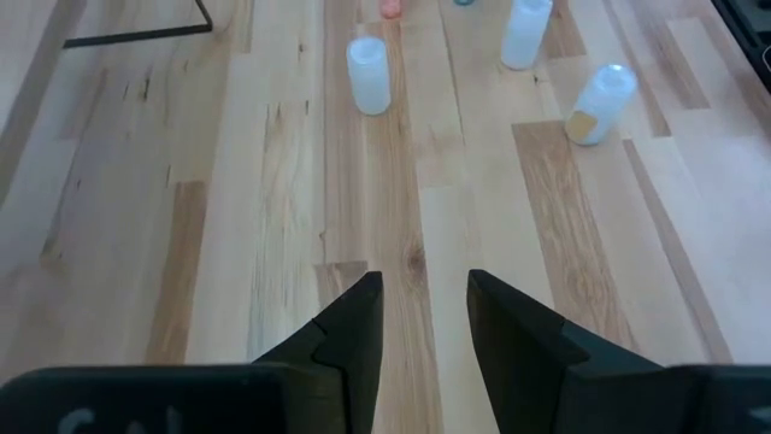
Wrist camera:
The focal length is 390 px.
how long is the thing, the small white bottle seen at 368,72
Around 64 mm
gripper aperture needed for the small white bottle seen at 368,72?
Around 33 mm
